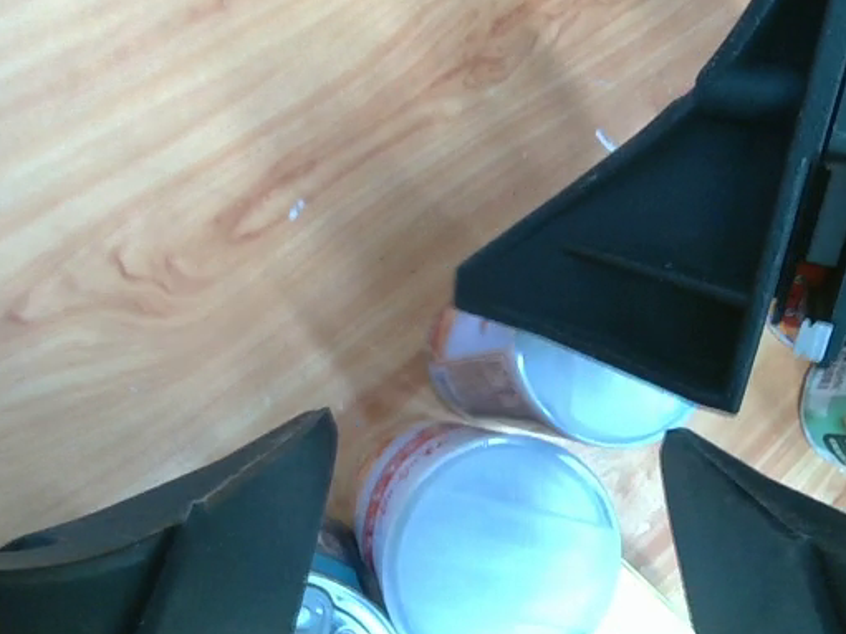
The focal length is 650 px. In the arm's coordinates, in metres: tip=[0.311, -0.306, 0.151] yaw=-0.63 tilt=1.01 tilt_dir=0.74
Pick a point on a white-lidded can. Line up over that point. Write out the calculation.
White-lidded can: pixel (490, 533)
Going straight down, the gripper lands at: (470, 431)
Gap right in the picture ≈ 0.005 m
Gap up in the picture ≈ -0.026 m
Picture right, in the arm's axes = (cos(yaw), sin(yaw)) = (cos(-0.63), sin(-0.63)) = (0.808, -0.589)
Picture up, in the arm's axes = (-sin(yaw), cos(yaw)) = (0.589, 0.808)
Move = gap right * picture right + gap up * picture up = 0.005 * (0.808, -0.589) + (-0.026) * (0.589, 0.808) = (-0.011, -0.024) m
New position = tip + move = (0.311, -0.306) + (-0.011, -0.024) = (0.300, -0.330) m
Length of the move = sqrt((-0.011)^2 + (-0.024)^2) = 0.026 m
Lined up already (within 0.02 m)? 0.026 >= 0.02, so no
